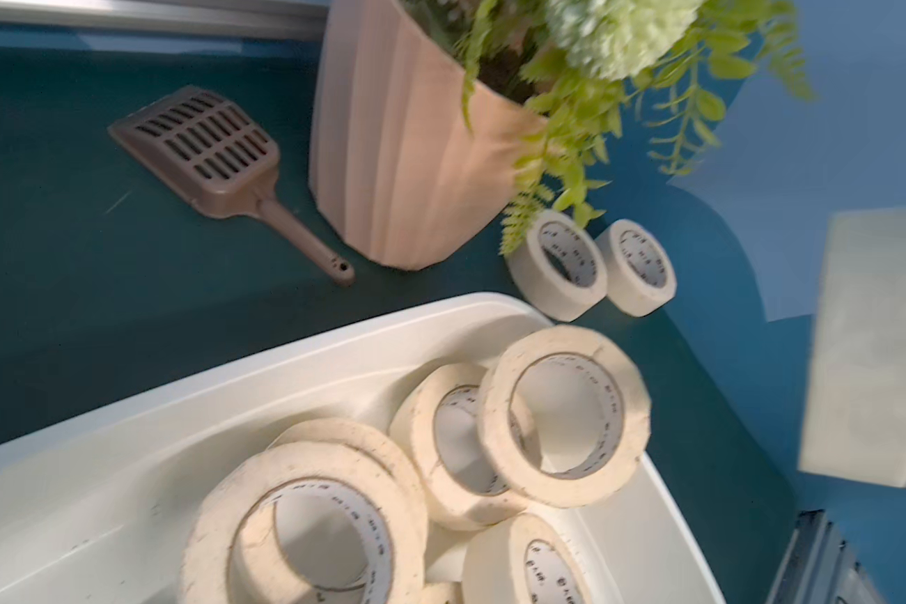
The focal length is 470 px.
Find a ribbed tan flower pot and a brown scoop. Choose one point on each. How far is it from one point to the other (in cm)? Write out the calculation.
Ribbed tan flower pot: pixel (409, 180), depth ≈ 32.4 cm
Brown scoop: pixel (205, 148), depth ≈ 33.2 cm
Gap in the image plane ≈ 14.8 cm
Depth gap = 33.2 - 32.4 = 0.8 cm
Distance = sqrt(gap in the image plane^2 + depth gap^2) = sqrt(14.8^2 + 0.8^2) = 14.8 cm
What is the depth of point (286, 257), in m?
0.359
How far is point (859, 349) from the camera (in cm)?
19.2
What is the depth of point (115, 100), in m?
0.340
